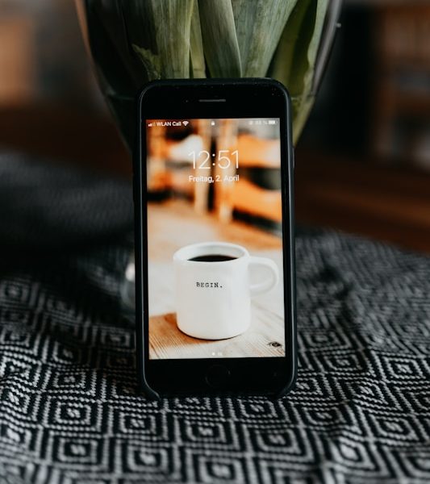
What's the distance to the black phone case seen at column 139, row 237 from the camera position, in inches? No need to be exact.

18 in

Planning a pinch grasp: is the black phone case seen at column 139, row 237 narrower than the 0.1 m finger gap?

yes

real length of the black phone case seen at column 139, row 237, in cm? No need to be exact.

14 cm

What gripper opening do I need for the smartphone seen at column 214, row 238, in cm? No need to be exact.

7 cm

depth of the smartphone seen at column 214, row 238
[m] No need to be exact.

0.46 m

